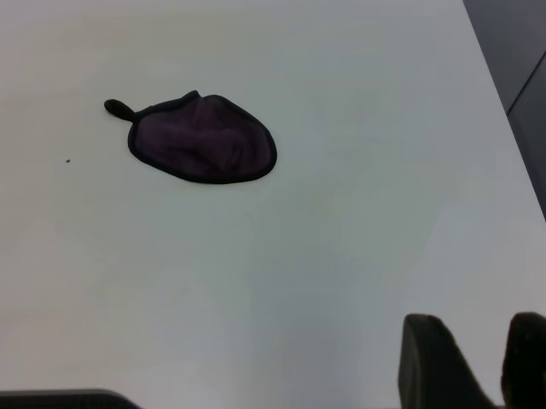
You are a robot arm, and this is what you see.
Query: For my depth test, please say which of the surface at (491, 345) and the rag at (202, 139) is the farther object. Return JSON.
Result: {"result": "rag at (202, 139)"}
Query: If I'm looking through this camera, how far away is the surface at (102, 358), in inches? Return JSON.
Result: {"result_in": 18.0}
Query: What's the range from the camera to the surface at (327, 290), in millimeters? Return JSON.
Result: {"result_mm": 505}
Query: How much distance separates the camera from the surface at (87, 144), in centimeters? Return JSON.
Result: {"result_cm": 57.9}
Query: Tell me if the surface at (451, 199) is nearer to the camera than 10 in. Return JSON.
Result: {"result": false}
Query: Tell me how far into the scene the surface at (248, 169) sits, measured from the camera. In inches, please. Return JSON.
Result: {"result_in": 22.3}
